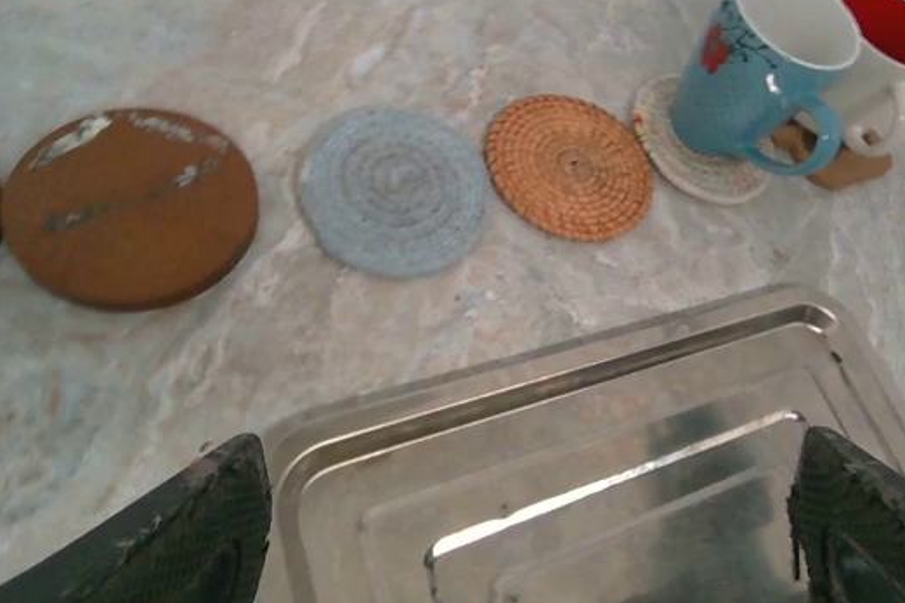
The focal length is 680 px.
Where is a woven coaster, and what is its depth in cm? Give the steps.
Location: (567, 165)
Endpoints: (508, 107), (630, 228)
Size in pixels = √((630 - 508)² + (228 - 107)²) = 172 px
Actual size ≈ 10.7 cm
Distance = focal length · actual size / size in pixels = 680 · 10.7 / 172 = 42.3 cm
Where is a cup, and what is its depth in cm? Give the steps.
Location: (737, 66)
Endpoints: (696, 47), (830, 83)
Size in pixels = √((830 - 696)² + (83 - 47)²) = 139 px
Actual size ≈ 7.9 cm
Distance = focal length · actual size / size in pixels = 680 · 7.9 / 139 = 38.6 cm
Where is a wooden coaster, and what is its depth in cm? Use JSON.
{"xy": [129, 212], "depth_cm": 31.6}
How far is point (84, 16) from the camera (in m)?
0.379
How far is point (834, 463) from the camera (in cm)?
8.3
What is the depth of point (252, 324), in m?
0.317
